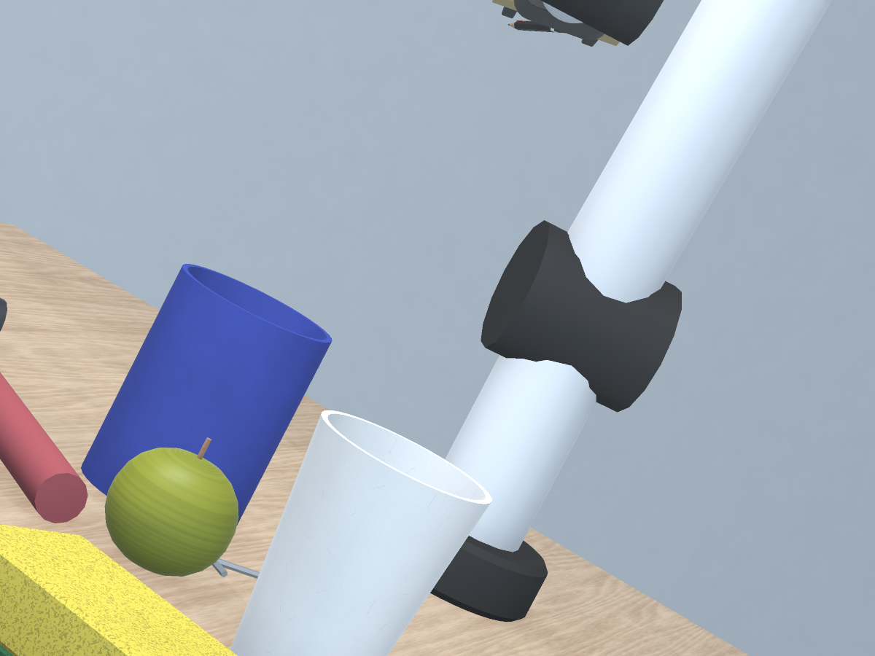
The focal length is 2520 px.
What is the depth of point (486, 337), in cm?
140.5
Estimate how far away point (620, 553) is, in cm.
582.0
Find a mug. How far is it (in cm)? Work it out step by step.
Position in the image: (212, 381)
Edges: (131, 367), (279, 442)
Apparent span = √((279 - 131)² + (442 - 367)²) = 166 px
Physical span ≈ 8.2 cm
Distance from the camera = focal length × physical span / apparent span = 2520 × 8.2 / 166 = 124.5 cm
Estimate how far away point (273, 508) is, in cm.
139.1
